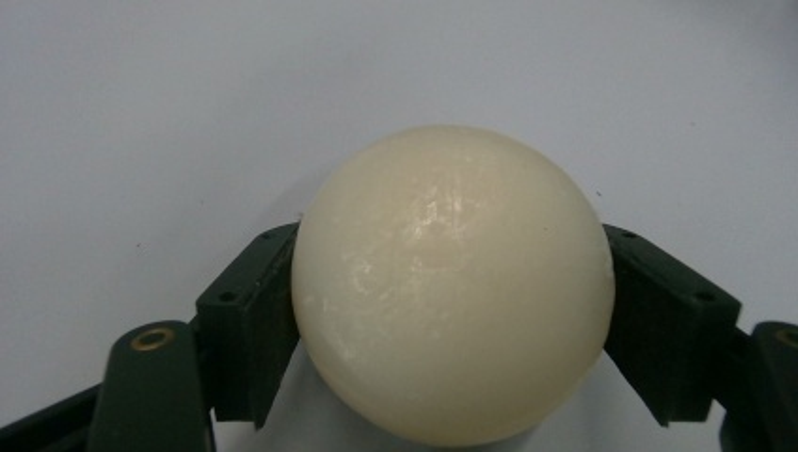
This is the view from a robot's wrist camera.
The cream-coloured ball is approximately 58 millimeters in width.
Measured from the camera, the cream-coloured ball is 67 millimeters away.
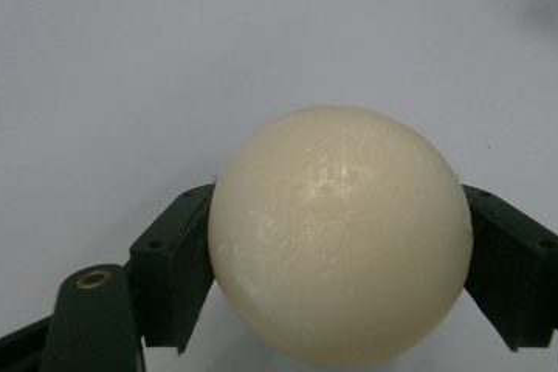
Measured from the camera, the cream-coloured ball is 69 millimeters away.
